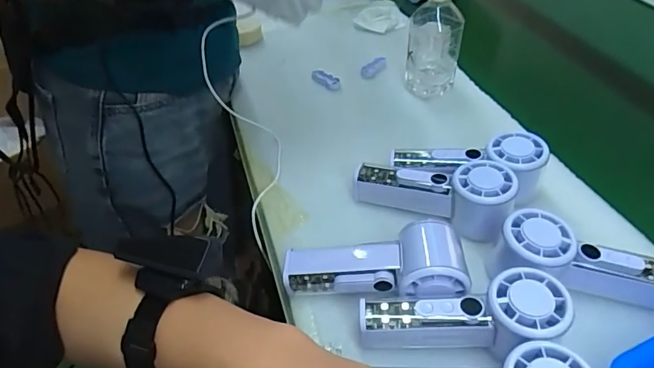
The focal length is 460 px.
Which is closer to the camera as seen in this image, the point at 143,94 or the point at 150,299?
the point at 150,299

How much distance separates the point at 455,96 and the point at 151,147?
1.310 feet

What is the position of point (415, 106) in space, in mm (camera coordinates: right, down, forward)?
(126, -110, 654)

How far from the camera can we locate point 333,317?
0.40 metres

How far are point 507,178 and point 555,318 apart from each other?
0.473 feet

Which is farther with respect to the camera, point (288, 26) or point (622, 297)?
point (288, 26)

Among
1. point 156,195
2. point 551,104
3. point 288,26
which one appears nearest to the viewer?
point 156,195

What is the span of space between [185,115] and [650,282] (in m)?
0.50

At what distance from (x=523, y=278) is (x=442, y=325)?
2.82 inches

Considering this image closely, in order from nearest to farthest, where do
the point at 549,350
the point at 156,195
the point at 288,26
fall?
the point at 549,350 → the point at 156,195 → the point at 288,26

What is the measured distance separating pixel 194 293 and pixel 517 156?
32.0 cm

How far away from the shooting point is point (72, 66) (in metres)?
0.51

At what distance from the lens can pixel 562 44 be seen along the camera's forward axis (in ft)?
3.00

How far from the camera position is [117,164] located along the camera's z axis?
21.30 inches

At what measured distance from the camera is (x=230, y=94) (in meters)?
0.64

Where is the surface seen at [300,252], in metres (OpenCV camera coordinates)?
(-0.024, 0.062, 0.411)

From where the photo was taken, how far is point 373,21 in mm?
791

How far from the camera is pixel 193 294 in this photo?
33.2 cm

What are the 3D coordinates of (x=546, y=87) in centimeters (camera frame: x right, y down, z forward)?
(49.3, -21.6, 103.3)

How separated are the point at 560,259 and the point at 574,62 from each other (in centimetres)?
70.4

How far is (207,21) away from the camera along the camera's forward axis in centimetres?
51.7

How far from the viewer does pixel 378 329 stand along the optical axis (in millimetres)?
352
